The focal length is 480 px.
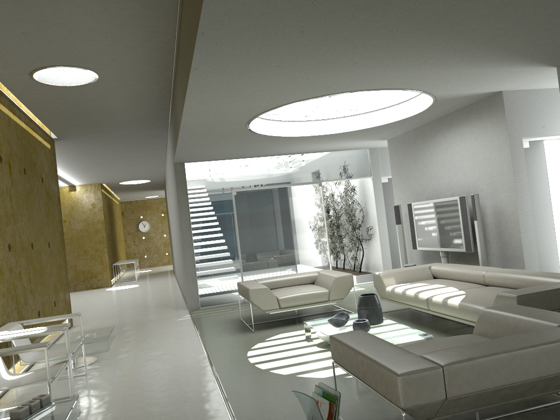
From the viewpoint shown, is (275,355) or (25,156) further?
(25,156)

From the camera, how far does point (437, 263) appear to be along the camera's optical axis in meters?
6.69

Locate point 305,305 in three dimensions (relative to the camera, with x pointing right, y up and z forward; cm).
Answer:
(34, -128, 652)

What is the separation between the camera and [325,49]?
151 inches

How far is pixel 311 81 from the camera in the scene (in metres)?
4.68

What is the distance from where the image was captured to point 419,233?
25.8 feet

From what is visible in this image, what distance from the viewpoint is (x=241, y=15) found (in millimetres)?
3045

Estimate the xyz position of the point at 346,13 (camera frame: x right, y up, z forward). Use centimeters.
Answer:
(44, 130, 321)

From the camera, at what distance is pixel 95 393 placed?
14.8 ft

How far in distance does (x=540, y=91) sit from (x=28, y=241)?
6817mm

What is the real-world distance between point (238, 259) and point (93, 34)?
212 inches

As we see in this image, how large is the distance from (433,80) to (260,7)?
9.16 feet

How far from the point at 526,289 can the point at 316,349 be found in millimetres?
2157

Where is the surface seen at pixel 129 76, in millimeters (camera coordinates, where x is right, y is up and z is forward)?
(-1769, 1576, 5716)

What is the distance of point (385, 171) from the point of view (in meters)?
9.95

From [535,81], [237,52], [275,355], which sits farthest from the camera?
[535,81]

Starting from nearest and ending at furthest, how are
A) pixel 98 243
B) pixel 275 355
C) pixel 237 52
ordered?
pixel 237 52
pixel 275 355
pixel 98 243

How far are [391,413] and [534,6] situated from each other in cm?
303

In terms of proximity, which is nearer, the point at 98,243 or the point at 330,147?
the point at 330,147

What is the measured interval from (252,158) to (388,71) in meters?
4.91

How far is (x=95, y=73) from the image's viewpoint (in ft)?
17.9

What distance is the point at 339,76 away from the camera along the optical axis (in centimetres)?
463

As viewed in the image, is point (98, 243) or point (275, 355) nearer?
point (275, 355)
